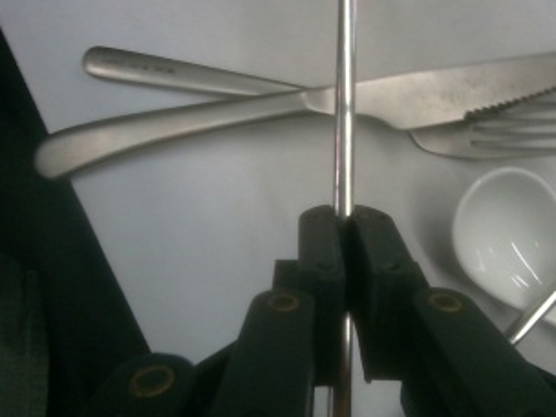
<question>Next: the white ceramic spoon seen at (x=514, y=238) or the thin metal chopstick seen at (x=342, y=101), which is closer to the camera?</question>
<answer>thin metal chopstick</answer>
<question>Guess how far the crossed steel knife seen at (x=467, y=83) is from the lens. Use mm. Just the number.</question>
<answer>142</answer>
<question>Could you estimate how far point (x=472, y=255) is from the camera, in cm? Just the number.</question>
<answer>13.5</answer>
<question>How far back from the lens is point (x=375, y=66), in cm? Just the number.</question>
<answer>15.9</answer>
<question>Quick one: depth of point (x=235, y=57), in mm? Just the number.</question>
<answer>163</answer>
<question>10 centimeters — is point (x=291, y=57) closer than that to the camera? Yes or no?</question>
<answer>no</answer>
